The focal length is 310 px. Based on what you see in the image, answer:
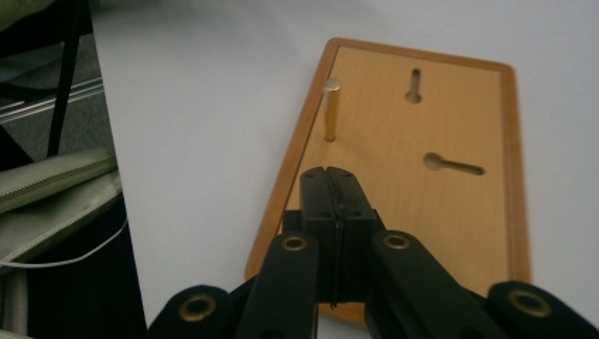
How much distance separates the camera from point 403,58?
20.0 cm

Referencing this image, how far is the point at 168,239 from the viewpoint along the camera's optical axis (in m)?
0.17

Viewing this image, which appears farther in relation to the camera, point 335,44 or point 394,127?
point 335,44

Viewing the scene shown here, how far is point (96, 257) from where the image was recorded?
0.22m

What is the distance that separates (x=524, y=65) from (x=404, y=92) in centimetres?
10.8

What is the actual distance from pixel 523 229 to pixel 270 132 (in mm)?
146

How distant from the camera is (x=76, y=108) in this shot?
108.9cm

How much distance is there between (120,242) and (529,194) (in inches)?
10.93

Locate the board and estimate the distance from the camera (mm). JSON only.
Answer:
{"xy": [454, 212], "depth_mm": 148}

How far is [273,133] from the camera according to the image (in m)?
0.20

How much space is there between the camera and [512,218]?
145 millimetres

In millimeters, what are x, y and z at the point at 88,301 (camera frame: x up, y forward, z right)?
(-89, 205, -142)

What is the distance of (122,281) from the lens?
0.708 feet

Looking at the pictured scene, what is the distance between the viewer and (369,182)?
15.8 cm

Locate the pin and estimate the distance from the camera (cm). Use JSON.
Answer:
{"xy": [328, 108], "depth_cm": 14.9}

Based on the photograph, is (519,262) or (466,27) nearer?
(519,262)

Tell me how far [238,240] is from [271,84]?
115 millimetres

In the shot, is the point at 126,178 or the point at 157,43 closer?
the point at 126,178

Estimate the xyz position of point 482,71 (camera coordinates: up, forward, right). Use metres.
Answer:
(0.062, 0.192, 0.115)
